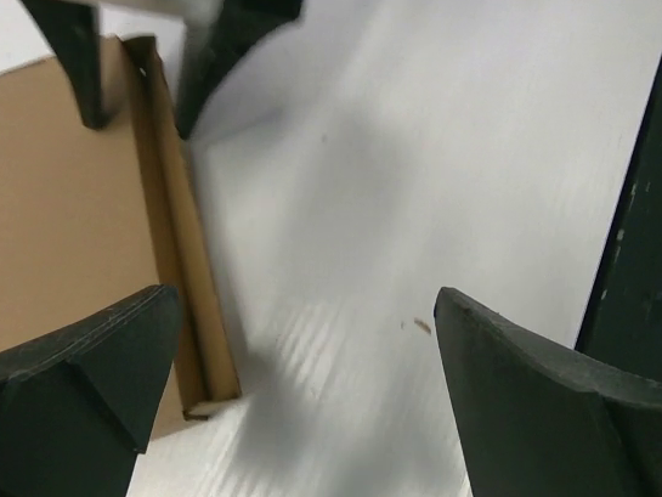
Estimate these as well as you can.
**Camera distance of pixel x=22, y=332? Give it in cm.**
About 19.8 centimeters.

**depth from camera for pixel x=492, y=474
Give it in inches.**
Estimated at 3.9 inches.

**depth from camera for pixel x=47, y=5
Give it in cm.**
Estimated at 15.7 centimeters.

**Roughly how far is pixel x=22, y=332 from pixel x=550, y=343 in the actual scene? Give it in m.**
Around 0.204 meters, point to point.

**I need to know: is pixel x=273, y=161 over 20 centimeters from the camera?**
Yes

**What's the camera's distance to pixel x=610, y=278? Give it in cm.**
Its depth is about 21.4 centimeters.

